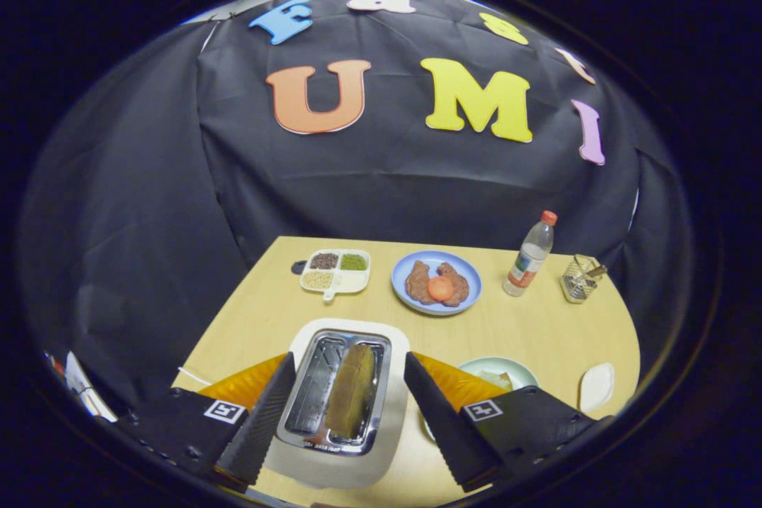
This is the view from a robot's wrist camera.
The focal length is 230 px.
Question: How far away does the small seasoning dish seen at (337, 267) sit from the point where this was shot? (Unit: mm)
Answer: About 550 mm.

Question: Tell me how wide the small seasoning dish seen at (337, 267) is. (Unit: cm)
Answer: Roughly 16.0 cm.

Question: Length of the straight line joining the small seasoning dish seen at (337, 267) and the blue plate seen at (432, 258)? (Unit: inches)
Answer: Straight line: 9.5 in.

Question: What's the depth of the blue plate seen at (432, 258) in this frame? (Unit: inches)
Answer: The blue plate seen at (432, 258) sits about 21.9 in away.

